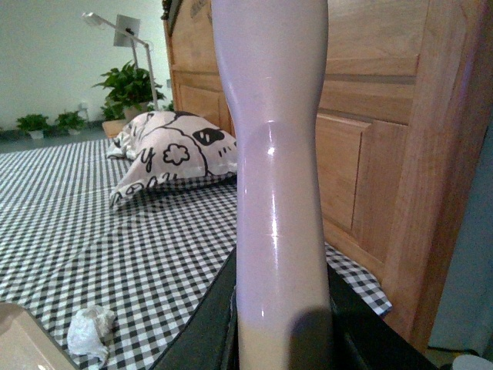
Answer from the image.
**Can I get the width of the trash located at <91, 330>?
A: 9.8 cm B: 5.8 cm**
B

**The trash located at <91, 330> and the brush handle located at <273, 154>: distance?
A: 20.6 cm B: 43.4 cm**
B

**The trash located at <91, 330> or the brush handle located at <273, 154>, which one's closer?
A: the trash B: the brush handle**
B

